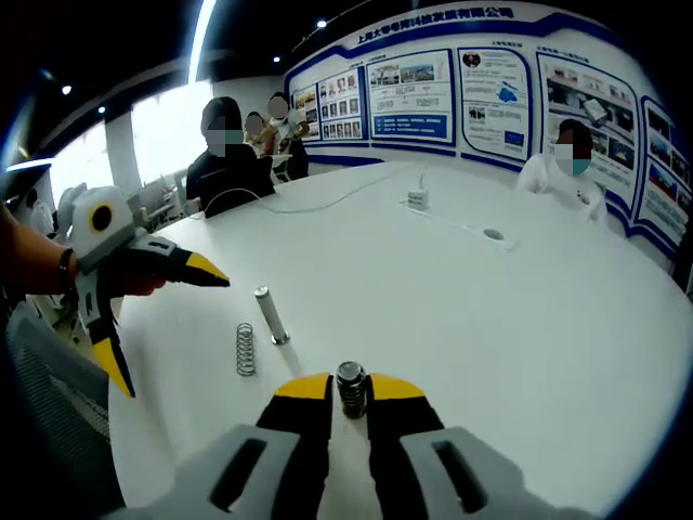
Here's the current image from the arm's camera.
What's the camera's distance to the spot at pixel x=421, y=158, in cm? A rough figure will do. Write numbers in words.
Two hundred twenty-five centimetres.
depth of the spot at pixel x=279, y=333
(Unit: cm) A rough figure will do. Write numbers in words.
Nineteen centimetres.
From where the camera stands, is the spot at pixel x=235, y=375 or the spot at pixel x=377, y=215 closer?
The spot at pixel x=235, y=375.
